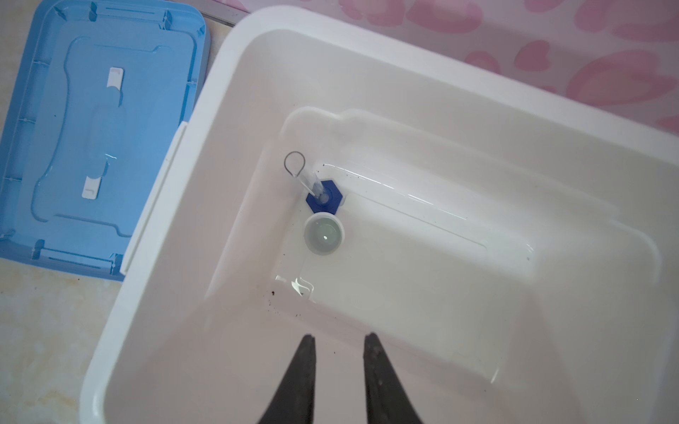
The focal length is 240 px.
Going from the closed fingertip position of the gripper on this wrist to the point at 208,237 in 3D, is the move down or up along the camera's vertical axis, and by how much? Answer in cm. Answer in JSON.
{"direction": "up", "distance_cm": 3.6}

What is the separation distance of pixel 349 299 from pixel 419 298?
0.08 metres

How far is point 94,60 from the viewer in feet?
1.04

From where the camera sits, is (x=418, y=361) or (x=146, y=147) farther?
(x=146, y=147)

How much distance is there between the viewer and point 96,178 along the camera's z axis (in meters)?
0.30

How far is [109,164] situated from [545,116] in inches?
17.28

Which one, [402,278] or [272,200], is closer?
[272,200]

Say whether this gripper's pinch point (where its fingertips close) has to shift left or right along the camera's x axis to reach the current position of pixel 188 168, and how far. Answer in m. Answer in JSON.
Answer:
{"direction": "left", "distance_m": 0.075}

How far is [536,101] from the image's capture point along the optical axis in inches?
4.50

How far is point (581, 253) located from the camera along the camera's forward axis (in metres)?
0.21

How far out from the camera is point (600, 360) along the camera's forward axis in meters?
0.18

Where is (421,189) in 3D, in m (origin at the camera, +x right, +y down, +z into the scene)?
(0.091, -0.024, 0.259)

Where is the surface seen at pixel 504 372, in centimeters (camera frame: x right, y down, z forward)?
(18.1, 16.2, 25.7)

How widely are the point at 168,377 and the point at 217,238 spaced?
0.09m

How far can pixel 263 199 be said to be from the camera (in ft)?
0.64

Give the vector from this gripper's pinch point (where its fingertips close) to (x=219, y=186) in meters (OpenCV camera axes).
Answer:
(-0.070, -0.066, 0.049)

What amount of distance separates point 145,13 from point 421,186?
41.4 centimetres

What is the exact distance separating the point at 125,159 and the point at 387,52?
35.1cm

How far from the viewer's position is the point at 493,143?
0.15m

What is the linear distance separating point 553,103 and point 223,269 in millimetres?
217

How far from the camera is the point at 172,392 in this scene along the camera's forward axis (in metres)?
0.15

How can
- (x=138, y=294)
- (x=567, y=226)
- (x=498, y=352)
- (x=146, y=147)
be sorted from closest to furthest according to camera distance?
(x=138, y=294) → (x=567, y=226) → (x=498, y=352) → (x=146, y=147)

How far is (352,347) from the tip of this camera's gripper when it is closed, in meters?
0.20

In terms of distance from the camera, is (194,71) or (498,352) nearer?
(498,352)

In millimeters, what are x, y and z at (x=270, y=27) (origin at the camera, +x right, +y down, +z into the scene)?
(-35, -91, 124)

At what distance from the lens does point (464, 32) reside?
241 millimetres

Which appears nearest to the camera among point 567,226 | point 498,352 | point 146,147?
point 567,226
